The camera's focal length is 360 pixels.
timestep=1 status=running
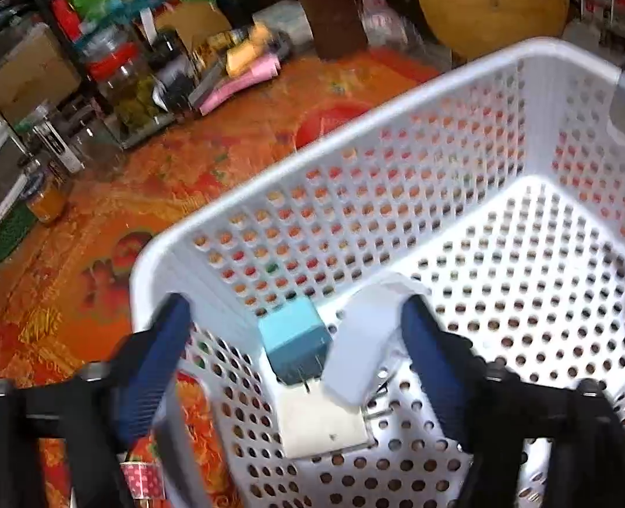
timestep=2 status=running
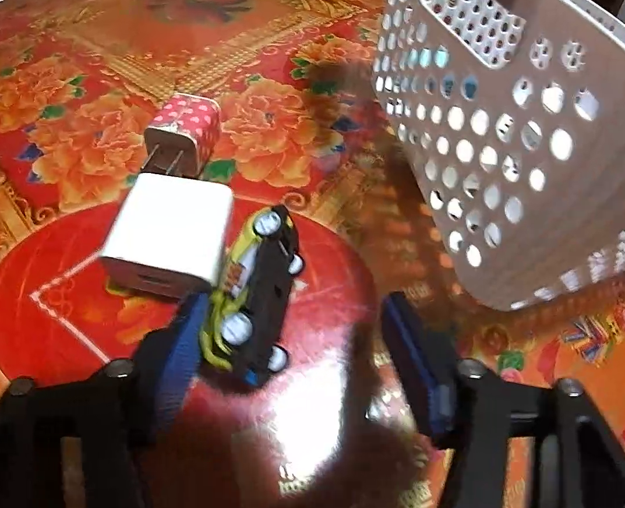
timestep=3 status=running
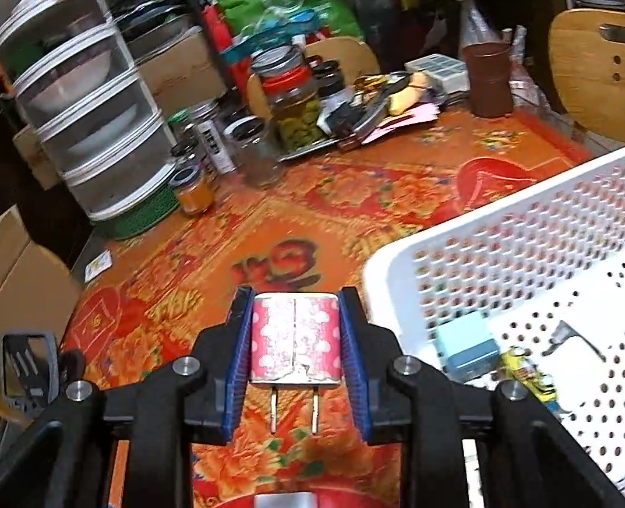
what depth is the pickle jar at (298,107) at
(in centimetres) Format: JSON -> {"estimate_cm": 59.1}
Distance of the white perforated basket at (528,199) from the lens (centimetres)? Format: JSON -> {"estimate_cm": 22.0}
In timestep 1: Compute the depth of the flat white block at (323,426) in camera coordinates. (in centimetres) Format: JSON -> {"estimate_cm": 19.5}
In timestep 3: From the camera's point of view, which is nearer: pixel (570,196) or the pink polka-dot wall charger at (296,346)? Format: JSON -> {"estimate": "pink polka-dot wall charger at (296,346)"}
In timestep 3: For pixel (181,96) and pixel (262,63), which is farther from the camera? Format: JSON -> {"estimate": "pixel (181,96)"}
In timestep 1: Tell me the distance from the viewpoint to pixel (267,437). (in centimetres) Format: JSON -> {"estimate_cm": 18.9}
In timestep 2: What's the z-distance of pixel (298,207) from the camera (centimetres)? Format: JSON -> {"estimate_cm": 17.3}
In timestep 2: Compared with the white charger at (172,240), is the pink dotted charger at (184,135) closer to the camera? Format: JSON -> {"estimate": false}
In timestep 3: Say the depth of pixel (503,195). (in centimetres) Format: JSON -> {"estimate_cm": 40.4}
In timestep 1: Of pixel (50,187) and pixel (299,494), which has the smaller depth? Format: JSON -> {"estimate": "pixel (299,494)"}
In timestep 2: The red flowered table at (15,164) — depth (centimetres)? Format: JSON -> {"estimate_cm": 15.4}
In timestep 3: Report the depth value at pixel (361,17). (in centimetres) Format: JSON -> {"estimate_cm": 99.0}
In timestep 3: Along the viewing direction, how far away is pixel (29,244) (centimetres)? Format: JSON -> {"estimate_cm": 46.0}
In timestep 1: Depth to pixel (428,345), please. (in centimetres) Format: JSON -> {"estimate_cm": 9.7}
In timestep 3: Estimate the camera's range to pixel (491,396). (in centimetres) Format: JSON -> {"estimate_cm": 7.1}
